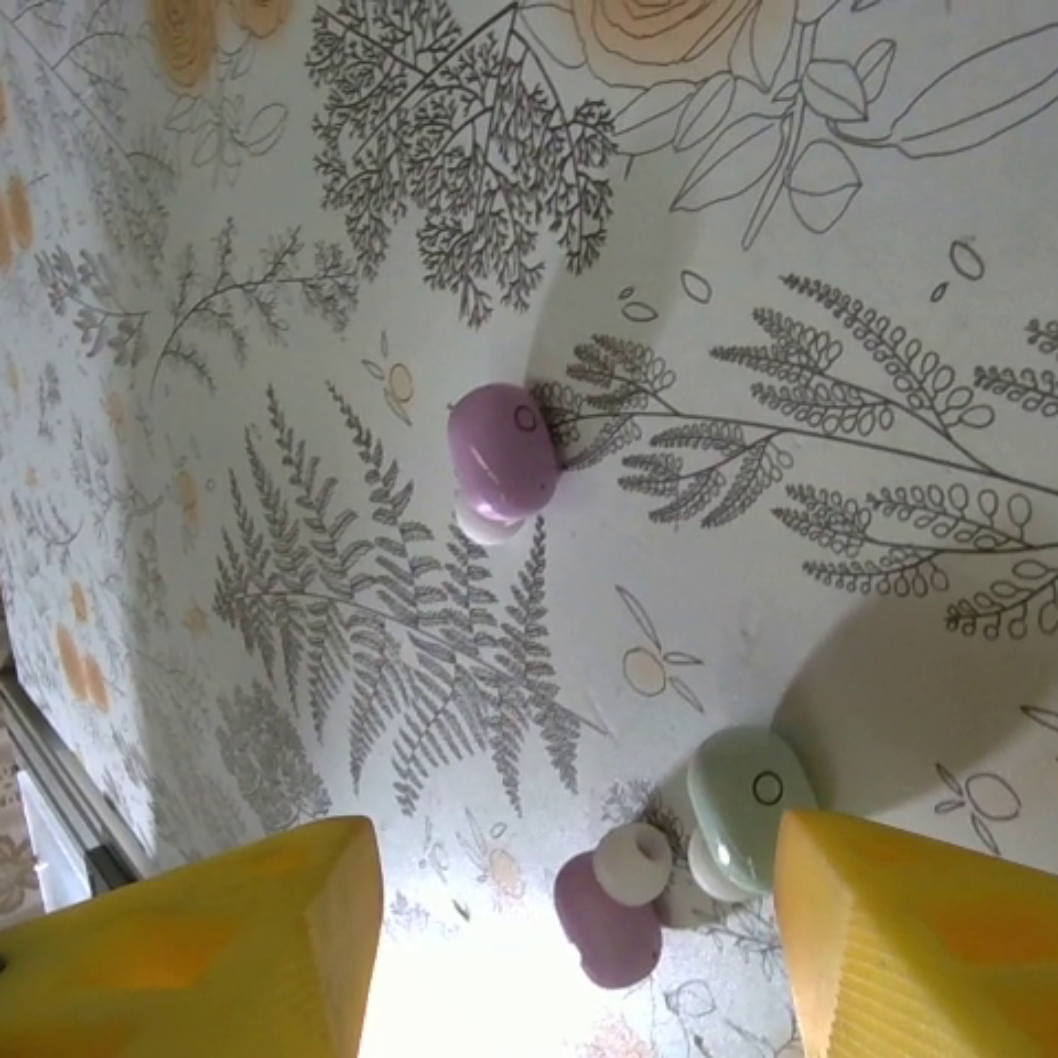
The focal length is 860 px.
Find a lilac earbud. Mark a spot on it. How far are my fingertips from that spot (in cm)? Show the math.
Where the fingertips would meet: at (579, 856), depth ≈ 9.3 cm
Lilac earbud: at (501, 446), depth ≈ 12.9 cm
Ahead = object depth - fingertip depth = 12.9 - 9.3 = 3.6 cm
Right of the fingertips ≈ -1.1 cm
Down from the fingertips ≈ -4.8 cm
Distance = √(ahead² + right² + down²) = √(3.6² + (-1.1)² + (-4.8)²) = 6.1 cm
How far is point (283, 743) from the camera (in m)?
0.246
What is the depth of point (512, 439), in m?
0.130
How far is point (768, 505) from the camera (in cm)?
11.1
